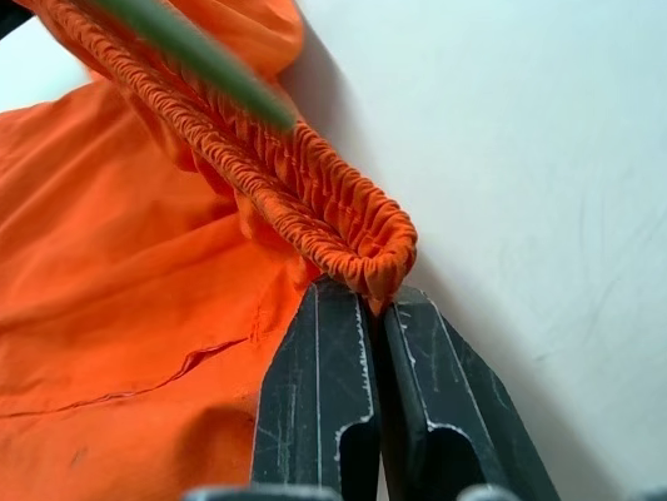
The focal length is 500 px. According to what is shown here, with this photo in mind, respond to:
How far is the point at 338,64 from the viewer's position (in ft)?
0.743

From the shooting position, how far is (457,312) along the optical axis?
0.134 m

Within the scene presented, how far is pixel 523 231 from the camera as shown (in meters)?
0.140

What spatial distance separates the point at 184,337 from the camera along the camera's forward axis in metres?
0.152

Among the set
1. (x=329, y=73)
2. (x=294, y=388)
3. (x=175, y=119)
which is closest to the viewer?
(x=294, y=388)

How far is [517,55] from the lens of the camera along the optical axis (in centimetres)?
18.3

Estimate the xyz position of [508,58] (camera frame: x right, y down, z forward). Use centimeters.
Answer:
(6.4, -7.1, 18.4)

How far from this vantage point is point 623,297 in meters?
0.119

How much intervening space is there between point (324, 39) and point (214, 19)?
0.089m

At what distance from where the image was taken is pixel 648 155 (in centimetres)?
13.7

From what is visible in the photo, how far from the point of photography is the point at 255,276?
151 millimetres

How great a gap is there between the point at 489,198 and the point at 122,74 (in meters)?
0.106

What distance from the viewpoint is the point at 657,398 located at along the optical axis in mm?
106

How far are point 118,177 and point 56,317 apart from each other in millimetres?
69

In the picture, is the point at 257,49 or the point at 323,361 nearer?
the point at 323,361

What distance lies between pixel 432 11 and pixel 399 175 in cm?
9.5

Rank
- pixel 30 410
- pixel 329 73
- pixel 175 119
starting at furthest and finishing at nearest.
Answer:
pixel 329 73
pixel 30 410
pixel 175 119

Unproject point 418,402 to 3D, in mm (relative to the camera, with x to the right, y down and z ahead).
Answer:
(11, 19, 61)

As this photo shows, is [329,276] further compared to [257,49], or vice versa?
[257,49]

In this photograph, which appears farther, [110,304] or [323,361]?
[110,304]

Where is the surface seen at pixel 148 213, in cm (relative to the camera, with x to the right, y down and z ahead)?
(-7.2, -1.4, 19.0)
